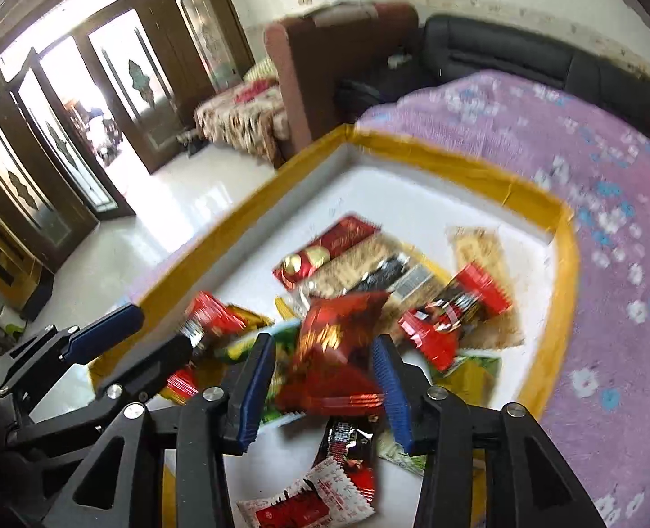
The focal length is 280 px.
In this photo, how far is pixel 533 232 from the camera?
0.178m

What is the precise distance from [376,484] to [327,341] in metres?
0.088

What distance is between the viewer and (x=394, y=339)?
0.140 m

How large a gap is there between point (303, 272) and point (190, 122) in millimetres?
3115

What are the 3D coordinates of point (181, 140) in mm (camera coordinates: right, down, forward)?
(-1494, -1301, 2417)

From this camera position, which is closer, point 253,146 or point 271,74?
point 253,146

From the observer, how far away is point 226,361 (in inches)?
5.61

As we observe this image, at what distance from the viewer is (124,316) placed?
12.6 cm

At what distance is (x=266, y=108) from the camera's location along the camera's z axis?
149.3 cm

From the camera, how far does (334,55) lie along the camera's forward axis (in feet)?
3.343

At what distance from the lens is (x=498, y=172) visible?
18.1 centimetres

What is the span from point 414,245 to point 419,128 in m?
0.166

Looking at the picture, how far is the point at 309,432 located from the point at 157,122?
3106 mm

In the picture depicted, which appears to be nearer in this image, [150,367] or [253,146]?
[150,367]

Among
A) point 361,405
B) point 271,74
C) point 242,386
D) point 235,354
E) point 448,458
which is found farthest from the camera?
point 271,74

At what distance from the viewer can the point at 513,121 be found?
0.288 m

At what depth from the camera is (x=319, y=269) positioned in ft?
0.568

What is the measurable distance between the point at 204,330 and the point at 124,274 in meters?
1.965

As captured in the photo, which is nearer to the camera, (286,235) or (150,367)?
(150,367)

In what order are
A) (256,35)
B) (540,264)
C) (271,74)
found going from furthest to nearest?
(256,35) → (271,74) → (540,264)

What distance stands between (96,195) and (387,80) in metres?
2.551

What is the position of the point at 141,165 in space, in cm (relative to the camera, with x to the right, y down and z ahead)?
(-216.3, -117.3, 259.8)

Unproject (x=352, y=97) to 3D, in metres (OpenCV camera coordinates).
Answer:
(0.129, -0.775, 1.124)
